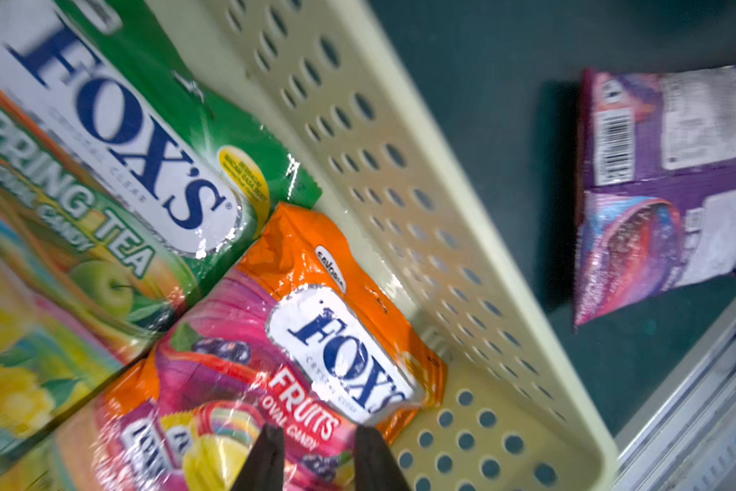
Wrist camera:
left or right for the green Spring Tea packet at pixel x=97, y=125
left
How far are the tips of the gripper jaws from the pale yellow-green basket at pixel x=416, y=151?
~79 mm
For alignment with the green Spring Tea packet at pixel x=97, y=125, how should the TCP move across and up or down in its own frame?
left: 76 mm, up: 74 mm
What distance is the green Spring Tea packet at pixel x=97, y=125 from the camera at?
~114 mm
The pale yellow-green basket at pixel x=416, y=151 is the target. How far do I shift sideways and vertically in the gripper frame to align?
right: 23 mm, up: 73 mm
